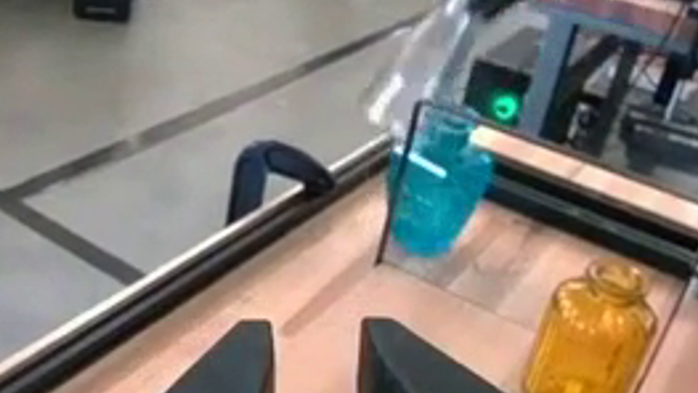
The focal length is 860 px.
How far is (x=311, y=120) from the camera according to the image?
318.4 cm

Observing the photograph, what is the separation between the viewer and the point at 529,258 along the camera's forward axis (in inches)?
31.61

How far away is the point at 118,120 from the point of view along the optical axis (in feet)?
9.545

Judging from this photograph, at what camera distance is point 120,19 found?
373.7 cm

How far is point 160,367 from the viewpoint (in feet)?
1.903

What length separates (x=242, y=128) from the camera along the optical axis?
9.893ft

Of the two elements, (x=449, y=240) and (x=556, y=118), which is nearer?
(x=449, y=240)

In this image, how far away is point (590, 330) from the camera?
526mm

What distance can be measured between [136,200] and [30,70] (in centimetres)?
101.6

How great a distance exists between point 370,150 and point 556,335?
396 mm

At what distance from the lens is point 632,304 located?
52.8 centimetres

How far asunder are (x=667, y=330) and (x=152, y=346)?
1.391 ft

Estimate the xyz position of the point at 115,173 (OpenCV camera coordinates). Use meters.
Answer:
(-0.723, -0.069, 2.585)

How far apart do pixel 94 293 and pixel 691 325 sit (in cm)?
157.5

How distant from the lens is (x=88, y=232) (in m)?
2.270

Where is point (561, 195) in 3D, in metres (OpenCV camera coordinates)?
(0.211, -0.001, 0.904)

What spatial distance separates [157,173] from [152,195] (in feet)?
0.465

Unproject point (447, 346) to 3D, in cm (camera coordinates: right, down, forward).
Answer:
(6.4, 10.2, 59.1)

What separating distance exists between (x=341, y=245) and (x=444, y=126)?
137 mm
